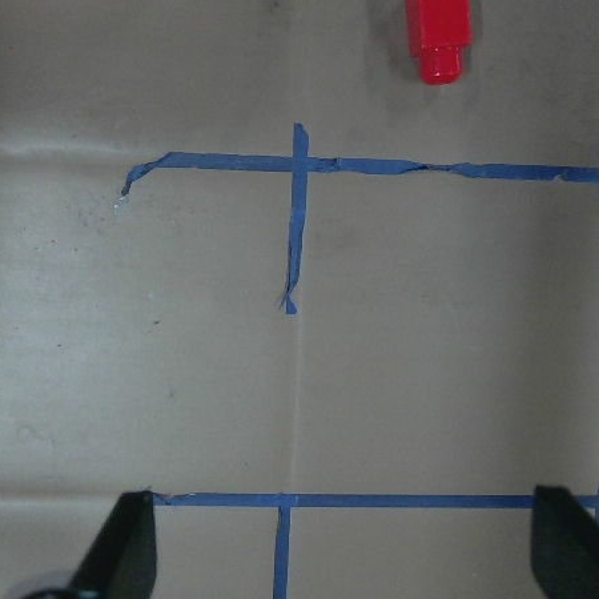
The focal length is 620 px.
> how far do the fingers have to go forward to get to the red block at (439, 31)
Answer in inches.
Close to 9.3 in.
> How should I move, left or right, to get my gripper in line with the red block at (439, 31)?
Easy: right.
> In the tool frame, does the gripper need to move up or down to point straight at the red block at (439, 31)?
Shift up.
